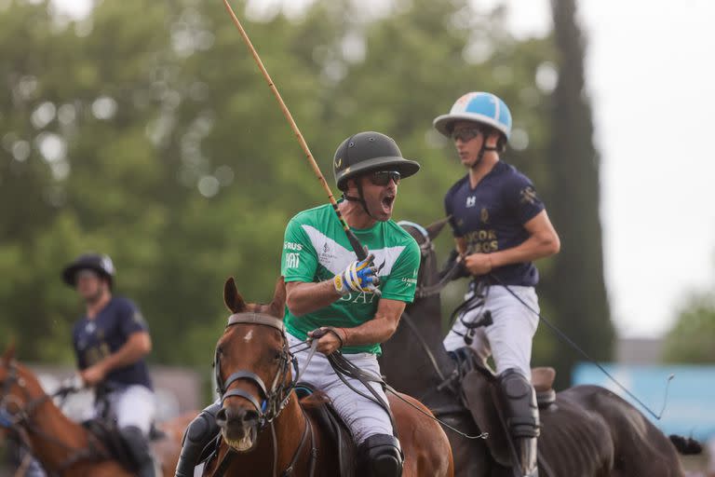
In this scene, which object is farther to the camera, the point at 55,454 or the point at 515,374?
the point at 55,454

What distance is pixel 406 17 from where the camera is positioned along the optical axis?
3100 inches

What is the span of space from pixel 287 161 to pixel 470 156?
48036 mm

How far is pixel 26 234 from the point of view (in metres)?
58.2

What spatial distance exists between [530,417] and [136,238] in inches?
1703

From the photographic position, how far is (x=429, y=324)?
15859 millimetres

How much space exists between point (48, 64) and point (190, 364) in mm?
9577

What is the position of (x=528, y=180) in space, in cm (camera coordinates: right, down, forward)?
(119, -41, 1673)

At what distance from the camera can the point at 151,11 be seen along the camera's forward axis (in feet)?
197

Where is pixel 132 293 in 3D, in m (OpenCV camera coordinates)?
(-5.54, 1.34, 59.03)

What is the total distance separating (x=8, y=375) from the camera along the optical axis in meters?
21.9

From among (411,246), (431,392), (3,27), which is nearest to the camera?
(411,246)

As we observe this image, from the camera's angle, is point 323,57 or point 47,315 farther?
point 323,57

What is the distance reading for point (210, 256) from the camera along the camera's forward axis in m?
61.3

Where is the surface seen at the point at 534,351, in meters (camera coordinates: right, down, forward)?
(5.73, 3.65, 77.31)

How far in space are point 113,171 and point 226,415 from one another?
4879cm

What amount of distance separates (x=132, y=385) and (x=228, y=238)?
3959 cm

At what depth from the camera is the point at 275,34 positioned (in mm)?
65437

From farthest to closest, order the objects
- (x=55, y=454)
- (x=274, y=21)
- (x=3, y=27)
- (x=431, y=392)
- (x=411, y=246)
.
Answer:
(x=274, y=21) → (x=3, y=27) → (x=55, y=454) → (x=431, y=392) → (x=411, y=246)

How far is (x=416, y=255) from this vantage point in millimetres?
12703

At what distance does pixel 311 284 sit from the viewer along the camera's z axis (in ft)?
38.5

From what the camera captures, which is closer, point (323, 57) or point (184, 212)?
point (184, 212)

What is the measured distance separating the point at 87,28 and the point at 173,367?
874 cm
